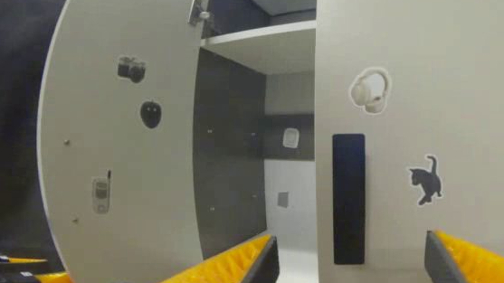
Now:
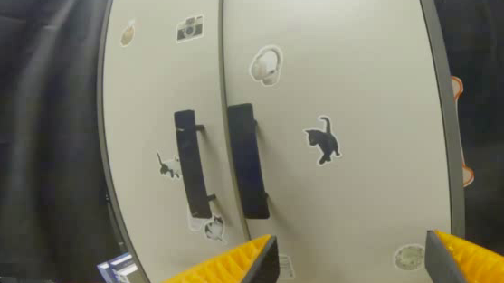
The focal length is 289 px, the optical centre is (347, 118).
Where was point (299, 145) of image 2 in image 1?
[394, 175]
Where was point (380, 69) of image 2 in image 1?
[482, 108]
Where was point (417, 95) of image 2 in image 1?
out of view
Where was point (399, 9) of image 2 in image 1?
[502, 49]
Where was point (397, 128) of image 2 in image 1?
[490, 168]
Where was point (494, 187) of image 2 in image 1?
out of view
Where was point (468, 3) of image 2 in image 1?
out of view
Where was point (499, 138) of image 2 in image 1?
out of view
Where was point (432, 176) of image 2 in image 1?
out of view
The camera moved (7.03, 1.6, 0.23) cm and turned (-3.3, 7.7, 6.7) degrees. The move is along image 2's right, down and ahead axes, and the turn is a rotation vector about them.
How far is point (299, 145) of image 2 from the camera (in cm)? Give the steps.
Same point in image 1: (394, 175)
Lens distortion: too large to triangulate
Estimated depth ~ 31.8 cm
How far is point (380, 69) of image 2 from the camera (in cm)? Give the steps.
Same point in image 1: (482, 108)
Lens distortion: too large to triangulate
Estimated depth ~ 31.8 cm
